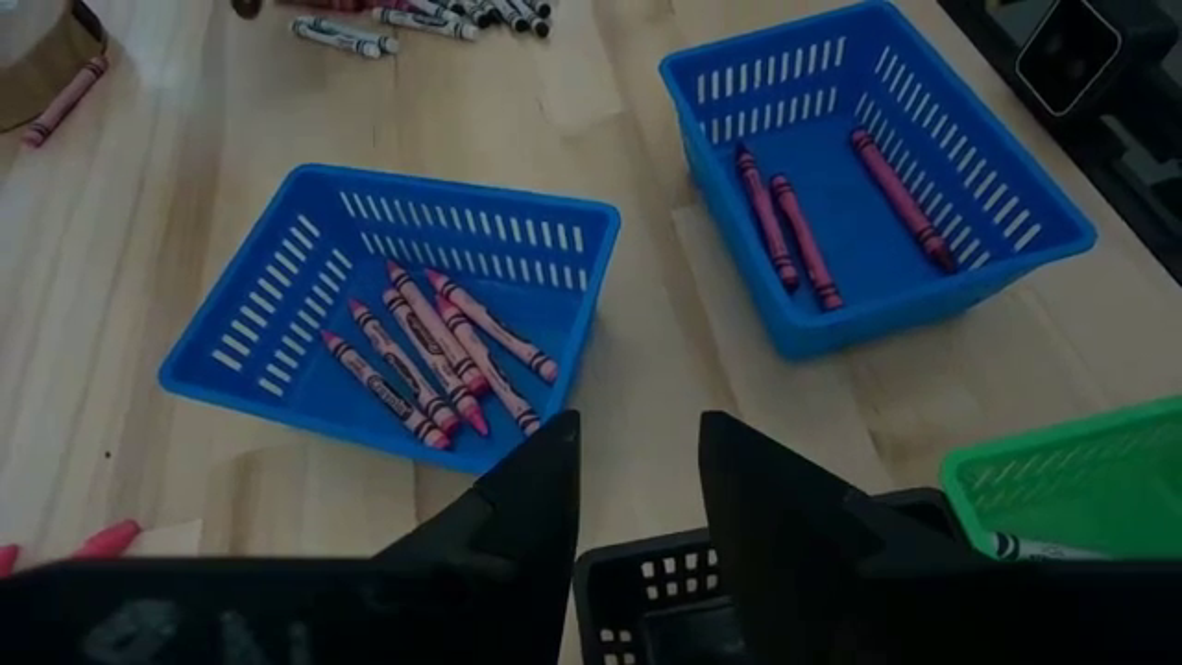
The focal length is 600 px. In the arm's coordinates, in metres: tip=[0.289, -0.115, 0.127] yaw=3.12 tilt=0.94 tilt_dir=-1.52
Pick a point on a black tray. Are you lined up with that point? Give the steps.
Black tray: at (675, 592)
Going straight down, the gripper lands at: (659, 552)
Error right in the image ≈ 0.004 m
Error up in the image ≈ -0.005 m
Image right, in the arm's axes = (cos(yaw), sin(yaw)) = (cos(3.12), sin(3.12)) = (-1.000, 0.022)
Image up, in the arm's axes = (-sin(yaw), cos(yaw)) = (-0.022, -1.000)
Move = error right × image right + error up × image up = 0.004 × (-1.000, 0.022) + (-0.005) × (-0.022, -1.000) = (-0.004, 0.005) m
Target = tip + move = (0.289, -0.115) + (-0.004, 0.005) = (0.285, -0.110) m
Length of the move = √((-0.004)² + 0.005²) = 0.006 m
Lined up (within 0.02 m)? 0.006 < 0.02, so yes
